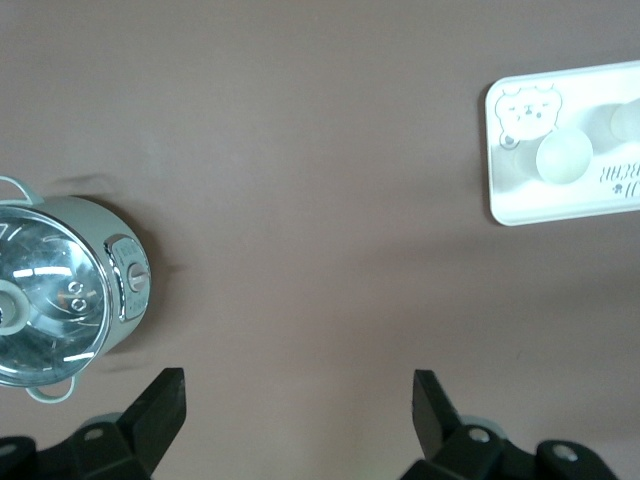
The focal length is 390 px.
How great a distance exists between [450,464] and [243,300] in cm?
56.8

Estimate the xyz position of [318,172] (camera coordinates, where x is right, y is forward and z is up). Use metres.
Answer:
(-0.007, 0.599, 0.111)

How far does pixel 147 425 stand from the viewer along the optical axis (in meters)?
0.120

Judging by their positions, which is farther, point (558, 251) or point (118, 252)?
point (558, 251)

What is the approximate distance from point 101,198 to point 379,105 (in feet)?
1.486

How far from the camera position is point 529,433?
68.1 centimetres

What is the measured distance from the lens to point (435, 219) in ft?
2.017

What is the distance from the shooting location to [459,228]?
0.618m

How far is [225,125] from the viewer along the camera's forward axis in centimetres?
58.5

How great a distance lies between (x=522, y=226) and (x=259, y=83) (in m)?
0.468

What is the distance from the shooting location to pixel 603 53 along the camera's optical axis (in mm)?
576

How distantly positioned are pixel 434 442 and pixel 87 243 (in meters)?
0.490

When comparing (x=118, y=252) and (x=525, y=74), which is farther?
(x=525, y=74)

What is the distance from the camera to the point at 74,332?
1.759 ft

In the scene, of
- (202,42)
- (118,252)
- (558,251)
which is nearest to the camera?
(118,252)

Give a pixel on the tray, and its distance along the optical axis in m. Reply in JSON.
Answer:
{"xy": [520, 200], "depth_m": 0.608}

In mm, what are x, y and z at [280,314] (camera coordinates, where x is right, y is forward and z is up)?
(-70, 637, -115)

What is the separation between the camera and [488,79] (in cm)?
58.0
